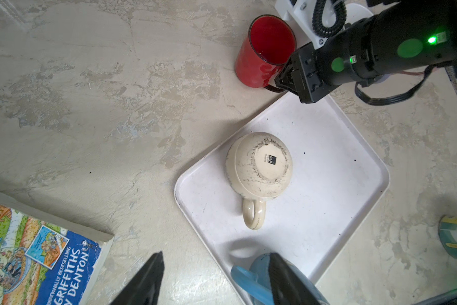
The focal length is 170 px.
**Question:** A person stands in front of the camera, facing it. Which of their hands, left or right, is farther from the white tray at (315,216)?
**Answer:** right

**Question:** Suppose a radar at the camera lens pinged once. Would the echo off the red mug at (269,43) arrive before the echo off the cream mug at (259,160)?
**Answer:** no

**Question:** For the handle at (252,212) to switch to the other side of the gripper, must it move right or left in the camera's view?
**Answer:** left

**Question:** To make 'the cream mug at (259,160) is ___ the camera than the red mug at (269,43)' true, which would you put in the blank, farther from or closer to?
**Answer:** closer to

**Question:** If the photo were a map with north at the top, would the cream mug at (259,160) be south of the red mug at (269,43)?
**Answer:** yes

